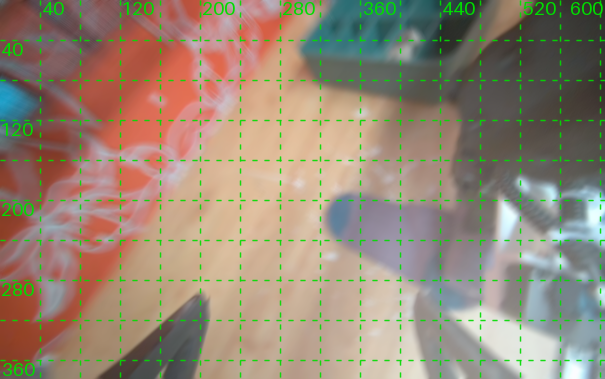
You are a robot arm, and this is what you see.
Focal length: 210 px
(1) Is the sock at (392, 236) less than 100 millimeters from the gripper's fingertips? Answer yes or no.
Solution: No
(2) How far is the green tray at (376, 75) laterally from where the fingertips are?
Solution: Just about 124 millimeters to the right.
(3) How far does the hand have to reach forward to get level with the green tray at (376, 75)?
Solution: 337 millimeters more.
